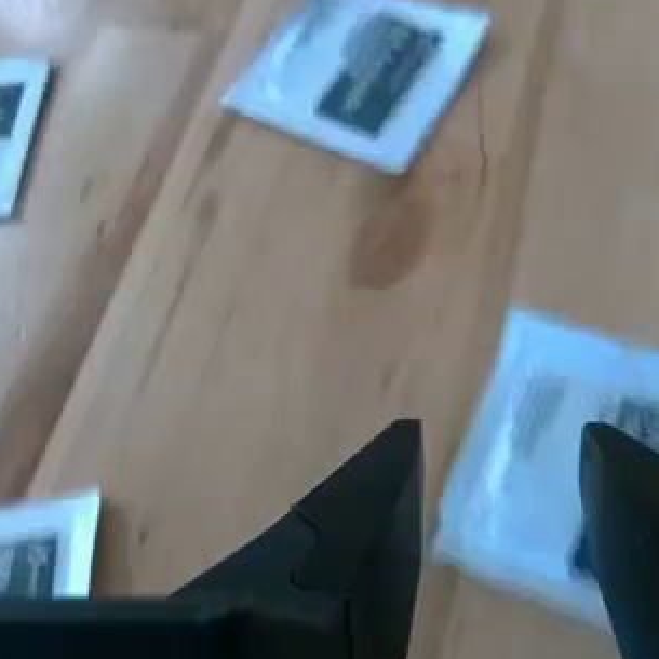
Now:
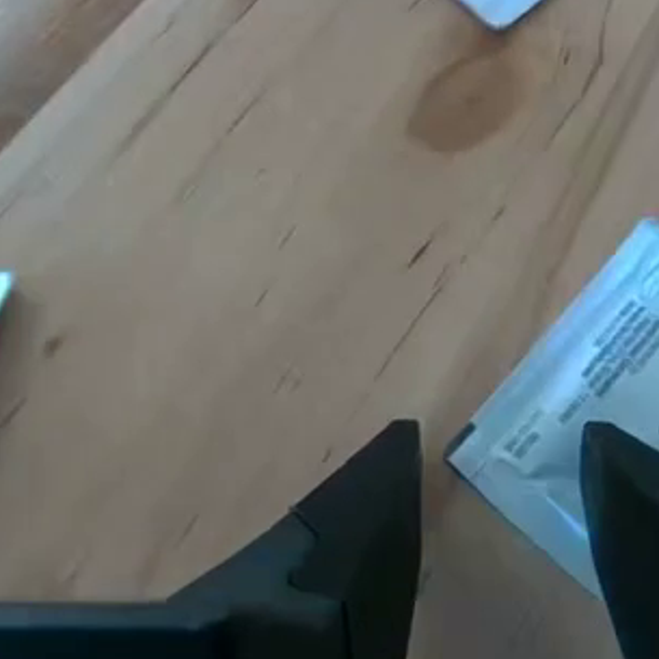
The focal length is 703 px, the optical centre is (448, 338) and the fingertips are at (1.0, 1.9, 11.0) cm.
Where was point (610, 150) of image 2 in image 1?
[512, 239]
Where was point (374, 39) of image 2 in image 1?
[308, 217]
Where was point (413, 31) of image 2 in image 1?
[335, 199]
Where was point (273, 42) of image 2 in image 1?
[234, 247]
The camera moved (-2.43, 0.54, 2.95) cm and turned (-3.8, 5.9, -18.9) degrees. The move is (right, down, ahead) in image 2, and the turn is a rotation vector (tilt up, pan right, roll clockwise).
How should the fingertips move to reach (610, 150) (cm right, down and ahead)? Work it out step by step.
In image 1: (512, 239)
Lens distortion: small
With the camera's turn undone = (512, 239) rotated by (3.8, -5.9, 18.9) degrees = (477, 207)
Parallax in x = 477 − 610 = -133 px
Pixels from centre = 477 − 448 = 29 px
Depth = (focal length × move right − pixels from centre × move ahead) ÷ parallax = (703 × (-2.43) − 29 × 2.95) ÷ (-133) = (-1708.29 − 85.55) ÷ (-133) = -1793.84 ÷ (-133) = 13.5 cm
Right of the camera = (x − centre x) × depth ÷ focal length = (610 − 448) × 13.5 ÷ 703 = 3.1 cm
Down from the camera = (y − centre y) × depth ÷ focal length = (150 − 338) × 13.5 ÷ 703 = -3.6 cm
Offset = (right, down, depth) − fingertips = (3.1, -3.6, 13.5) − (1.0, 1.9, 11.0) = (2.1, -5.5, 2.5) cm
Between the fingers? no
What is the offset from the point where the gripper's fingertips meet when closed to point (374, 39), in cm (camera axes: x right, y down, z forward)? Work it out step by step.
In image 1: (308, 217)
Lens distortion: small
With the camera's turn undone = (308, 217) rotated by (3.8, -5.9, 18.9) degrees = (286, 113)
Parallax in x = 286 − 374 = -88 px
Pixels from centre = 286 − 448 = -162 px
Depth = (focal length × move right − pixels from centre × move ahead) ÷ parallax = (703 × (-2.43) − (-162) × 2.95) ÷ (-88) = (-1708.29 − (-477.9)) ÷ (-88) = -1230.39 ÷ (-88) = 14.0 cm
Right of the camera = (x − centre x) × depth ÷ focal length = (374 − 448) × 14.0 ÷ 703 = -1.5 cm
Down from the camera = (y − centre y) × depth ÷ focal length = (39 − 338) × 14.0 ÷ 703 = -6.0 cm
Offset = (right, down, depth) − fingertips = (-1.5, -6.0, 14.0) − (1.0, 1.9, 11.0) = (-2.5, -7.9, 3.0) cm
Between the fingers? no
